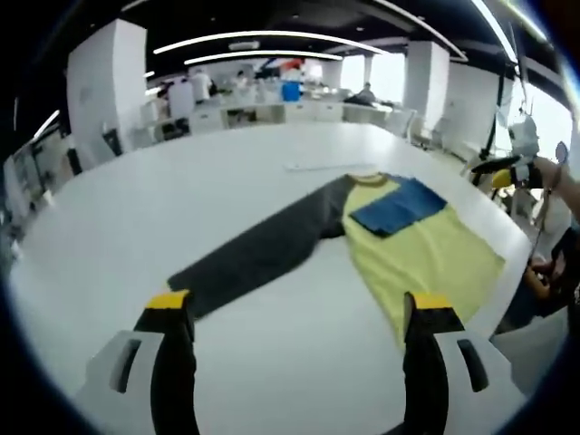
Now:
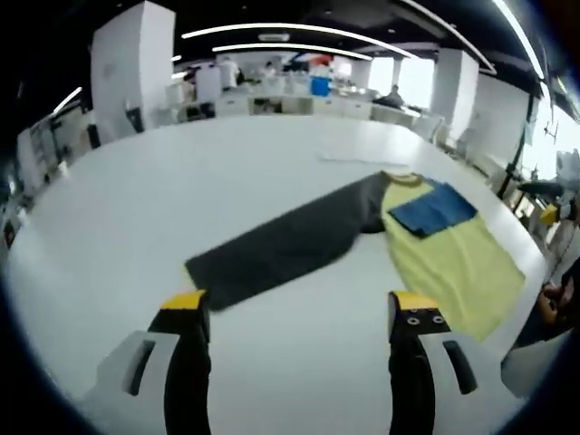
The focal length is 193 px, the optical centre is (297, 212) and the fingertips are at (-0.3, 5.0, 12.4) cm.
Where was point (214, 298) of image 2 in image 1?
[196, 308]
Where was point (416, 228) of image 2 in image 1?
[377, 229]
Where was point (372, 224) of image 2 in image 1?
[332, 229]
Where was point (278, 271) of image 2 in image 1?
[247, 281]
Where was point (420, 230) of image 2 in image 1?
[380, 230]
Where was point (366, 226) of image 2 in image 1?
[326, 231]
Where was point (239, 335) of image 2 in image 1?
[218, 340]
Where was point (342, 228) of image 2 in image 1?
[304, 235]
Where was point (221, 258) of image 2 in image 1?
[204, 273]
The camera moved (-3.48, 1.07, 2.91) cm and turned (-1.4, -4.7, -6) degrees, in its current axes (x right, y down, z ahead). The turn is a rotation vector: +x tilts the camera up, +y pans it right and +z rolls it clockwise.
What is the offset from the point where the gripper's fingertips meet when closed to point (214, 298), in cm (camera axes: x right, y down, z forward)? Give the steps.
Match in image 1: (196, 308)
Lens distortion: too large to triangulate
Depth by eye ≈ 18.9 cm
Right of the camera ≈ -9.4 cm
Down from the camera ≈ 9.7 cm
Offset = (right, down, depth) − fingertips = (-9.4, 9.7, 18.9) − (-0.3, 5.0, 12.4) = (-9.1, 4.7, 6.5) cm
Between the fingers? no
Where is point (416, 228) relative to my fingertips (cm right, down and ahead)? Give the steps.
Match in image 1: (377, 229)
Lens distortion: too large to triangulate
Depth by eye ≈ 28.8 cm
Right of the camera ≈ 20.7 cm
Down from the camera ≈ 2.7 cm
Offset = (right, down, depth) − fingertips = (20.7, 2.7, 28.8) − (-0.3, 5.0, 12.4) = (21.0, -2.3, 16.4) cm
Between the fingers? no
